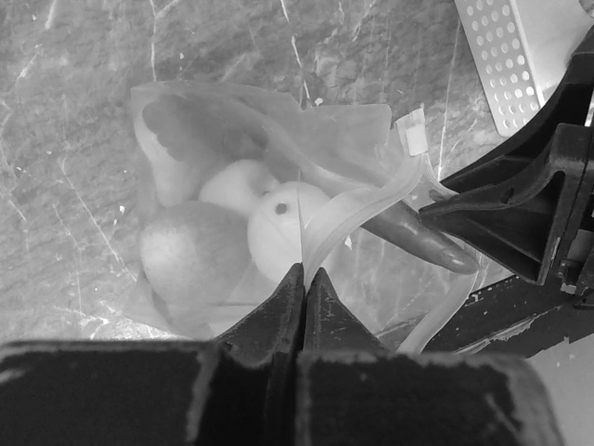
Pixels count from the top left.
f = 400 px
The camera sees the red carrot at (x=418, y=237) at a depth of 251 millimetres.
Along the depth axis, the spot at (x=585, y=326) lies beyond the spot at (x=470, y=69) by 87 millimetres.
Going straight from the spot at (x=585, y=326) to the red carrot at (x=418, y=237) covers 415 millimetres.
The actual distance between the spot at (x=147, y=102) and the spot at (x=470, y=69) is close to 324 millimetres.
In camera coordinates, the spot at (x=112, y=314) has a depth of 382 millimetres.
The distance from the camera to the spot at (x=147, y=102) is 358 millimetres.
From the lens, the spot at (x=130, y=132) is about 359 millimetres away.
